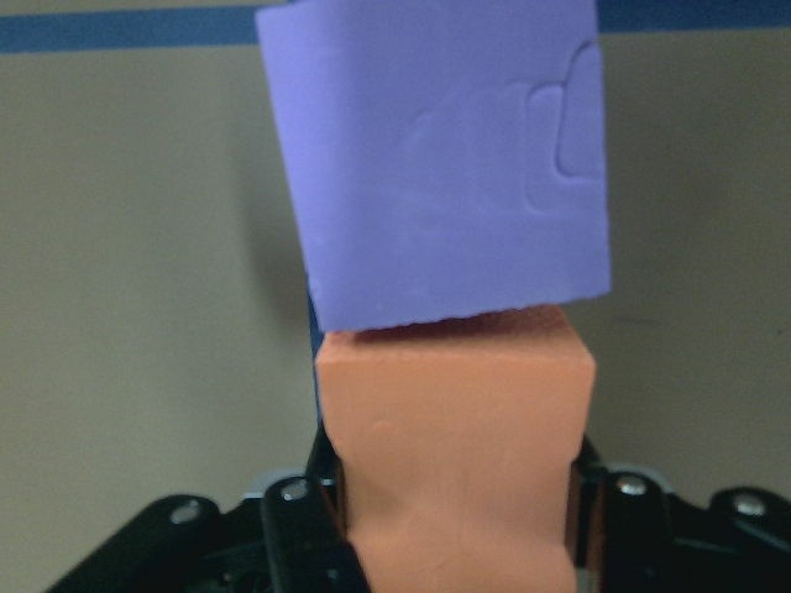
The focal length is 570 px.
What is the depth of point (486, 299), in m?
0.104
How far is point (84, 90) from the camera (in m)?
0.162
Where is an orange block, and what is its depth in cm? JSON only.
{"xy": [450, 419], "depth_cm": 11.8}
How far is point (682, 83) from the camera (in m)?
0.150
